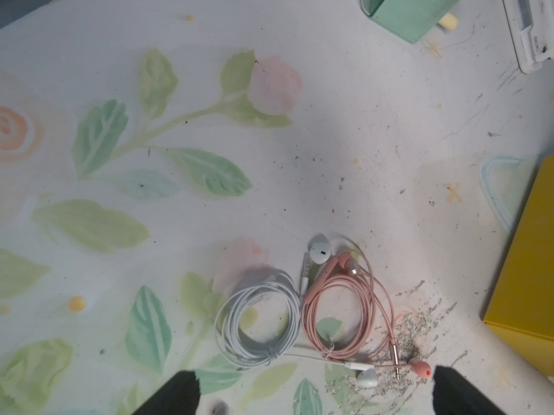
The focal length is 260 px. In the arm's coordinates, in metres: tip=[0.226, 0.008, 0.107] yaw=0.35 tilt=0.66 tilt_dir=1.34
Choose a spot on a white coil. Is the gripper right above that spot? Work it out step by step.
White coil: pixel (231, 330)
Where the gripper would land: (259, 310)
Error right in the image ≈ -0.019 m
Error up in the image ≈ -0.009 m
Image right, in the arm's axes = (cos(yaw), sin(yaw)) = (cos(0.35), sin(0.35)) = (0.939, 0.343)
Image up, in the arm's axes = (-sin(yaw), cos(yaw)) = (-0.343, 0.939)
Move = error right · image right + error up · image up = -0.019 · (0.939, 0.343) + (-0.009) · (-0.343, 0.939) = (-0.015, -0.015) m
Goal = tip + move = (0.226, 0.008) + (-0.015, -0.015) = (0.211, -0.007) m
Distance to move = √((-0.015)² + (-0.015)²) = 0.021 m
Lined up (within 0.02 m)? 0.021 ≥ 0.02, so no
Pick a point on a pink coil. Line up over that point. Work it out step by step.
Pink coil: pixel (347, 285)
Where the gripper would land: (259, 310)
Error right in the image ≈ 0.071 m
Error up in the image ≈ 0.013 m
Image right, in the arm's axes = (cos(yaw), sin(yaw)) = (cos(0.35), sin(0.35)) = (0.939, 0.343)
Image up, in the arm's axes = (-sin(yaw), cos(yaw)) = (-0.343, 0.939)
Move = error right · image right + error up · image up = 0.071 · (0.939, 0.343) + 0.013 · (-0.343, 0.939) = (0.062, 0.037) m
Goal = tip + move = (0.226, 0.008) + (0.062, 0.037) = (0.288, 0.045) m
Distance to move = √(0.062² + 0.037²) = 0.072 m
Lined up before the move (within 0.02 m)? 0.072 ≥ 0.02, so no
